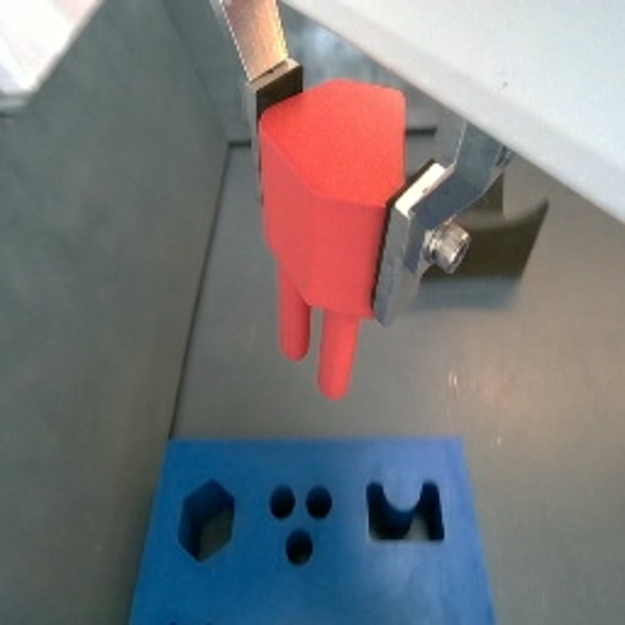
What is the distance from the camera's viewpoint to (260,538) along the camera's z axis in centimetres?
26.3

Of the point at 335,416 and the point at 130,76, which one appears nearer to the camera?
the point at 335,416

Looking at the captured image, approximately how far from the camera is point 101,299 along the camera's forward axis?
349mm

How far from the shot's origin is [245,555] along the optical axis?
0.259m

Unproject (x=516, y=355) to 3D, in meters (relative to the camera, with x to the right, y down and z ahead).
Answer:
(0.209, 0.030, 0.376)

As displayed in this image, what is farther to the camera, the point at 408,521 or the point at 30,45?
the point at 30,45

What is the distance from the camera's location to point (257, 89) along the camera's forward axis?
0.131 metres

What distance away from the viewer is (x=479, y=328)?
396 mm

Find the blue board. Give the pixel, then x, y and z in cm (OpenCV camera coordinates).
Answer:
(318, 574), at (0.9, 12.8, 24.9)

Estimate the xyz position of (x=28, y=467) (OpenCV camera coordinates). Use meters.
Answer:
(-0.195, 0.081, 0.267)

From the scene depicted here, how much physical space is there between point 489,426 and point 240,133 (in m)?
0.460

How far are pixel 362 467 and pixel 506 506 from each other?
128 millimetres

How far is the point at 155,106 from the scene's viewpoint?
0.486 meters

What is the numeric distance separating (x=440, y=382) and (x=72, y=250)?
0.355 meters

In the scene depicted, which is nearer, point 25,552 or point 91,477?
point 25,552

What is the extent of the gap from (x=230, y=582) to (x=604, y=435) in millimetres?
325

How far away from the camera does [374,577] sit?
246mm

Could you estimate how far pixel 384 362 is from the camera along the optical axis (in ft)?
1.261
